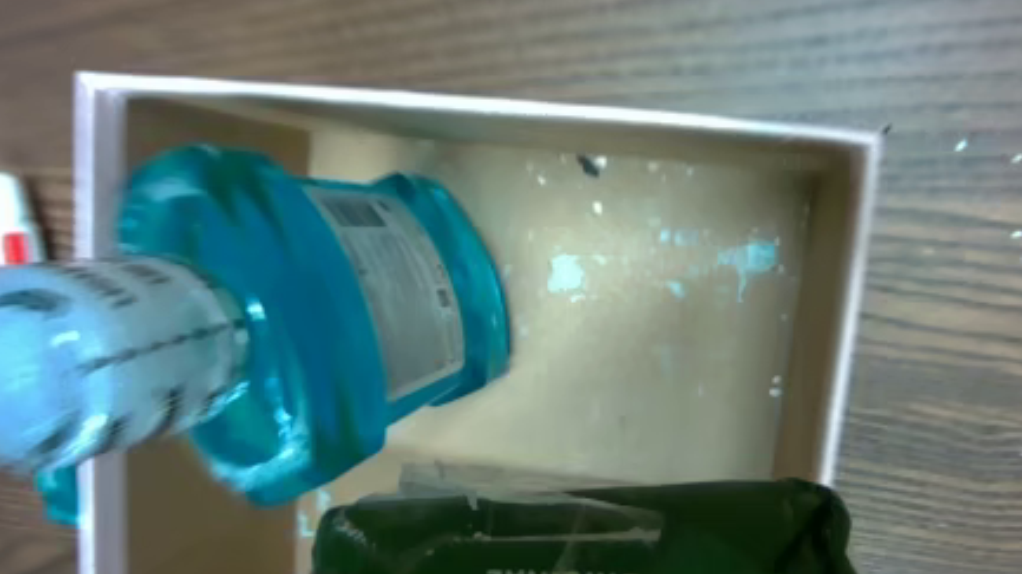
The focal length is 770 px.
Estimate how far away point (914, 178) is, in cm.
24.6
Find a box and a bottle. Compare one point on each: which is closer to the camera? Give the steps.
Box: pixel (671, 223), depth ≈ 26.2 cm
Bottle: pixel (289, 317), depth ≈ 15.3 cm
Comparison: 15.3 < 26.2
Answer: bottle
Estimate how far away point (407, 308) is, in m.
0.20
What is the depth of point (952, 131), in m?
0.24
